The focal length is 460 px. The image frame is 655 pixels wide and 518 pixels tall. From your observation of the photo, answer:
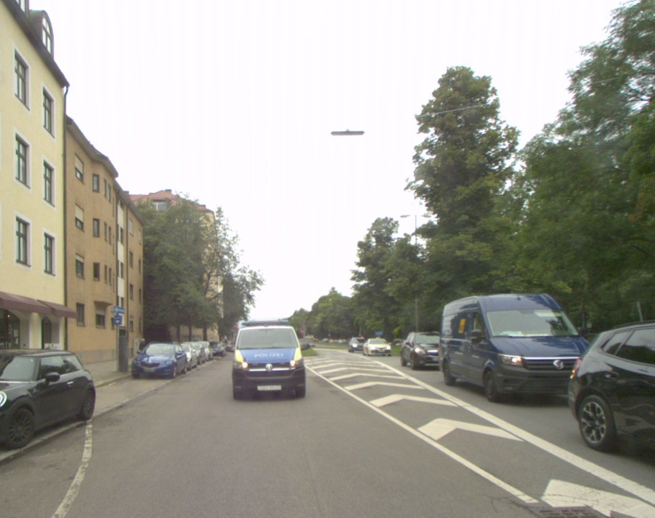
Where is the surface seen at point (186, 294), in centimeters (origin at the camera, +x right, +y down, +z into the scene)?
(-1233, 297, 3891)

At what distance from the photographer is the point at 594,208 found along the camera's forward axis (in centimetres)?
2105

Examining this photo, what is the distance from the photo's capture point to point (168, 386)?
1601 cm

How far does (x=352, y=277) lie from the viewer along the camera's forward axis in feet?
193

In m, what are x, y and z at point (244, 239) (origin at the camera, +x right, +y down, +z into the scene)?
(-9.76, -2.14, 53.70)

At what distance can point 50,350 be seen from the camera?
18.6m

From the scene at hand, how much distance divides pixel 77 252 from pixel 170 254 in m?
17.6

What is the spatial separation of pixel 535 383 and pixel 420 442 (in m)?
4.11

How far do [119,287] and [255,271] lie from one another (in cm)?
2193

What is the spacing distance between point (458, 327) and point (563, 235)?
872 cm

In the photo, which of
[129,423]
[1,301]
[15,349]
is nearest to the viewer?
[129,423]

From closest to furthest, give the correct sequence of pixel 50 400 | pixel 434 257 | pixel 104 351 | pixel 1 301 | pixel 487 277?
pixel 50 400 → pixel 1 301 → pixel 104 351 → pixel 487 277 → pixel 434 257

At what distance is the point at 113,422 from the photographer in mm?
8578

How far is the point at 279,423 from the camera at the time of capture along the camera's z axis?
28.0 feet

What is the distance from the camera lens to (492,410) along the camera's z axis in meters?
10.3

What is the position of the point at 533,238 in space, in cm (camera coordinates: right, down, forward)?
(826, -62, 2161)

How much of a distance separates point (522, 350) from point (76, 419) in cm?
921

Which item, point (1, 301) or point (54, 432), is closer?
point (54, 432)

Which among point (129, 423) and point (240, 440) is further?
point (129, 423)

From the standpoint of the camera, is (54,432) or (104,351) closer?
(54,432)

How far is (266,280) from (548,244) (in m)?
39.0

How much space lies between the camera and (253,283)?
52.5 metres

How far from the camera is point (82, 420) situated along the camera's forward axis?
25.8 ft
